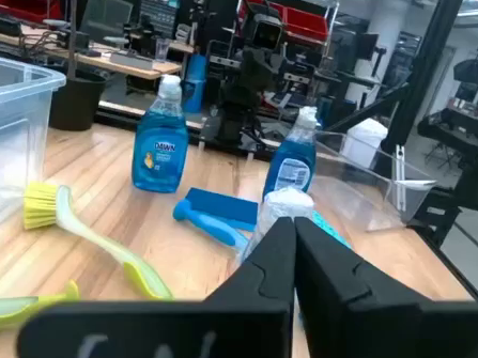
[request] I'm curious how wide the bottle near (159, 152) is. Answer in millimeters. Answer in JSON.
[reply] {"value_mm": 70}
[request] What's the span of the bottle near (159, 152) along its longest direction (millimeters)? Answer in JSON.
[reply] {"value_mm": 166}
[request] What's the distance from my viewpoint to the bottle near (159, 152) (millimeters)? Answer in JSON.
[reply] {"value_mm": 487}
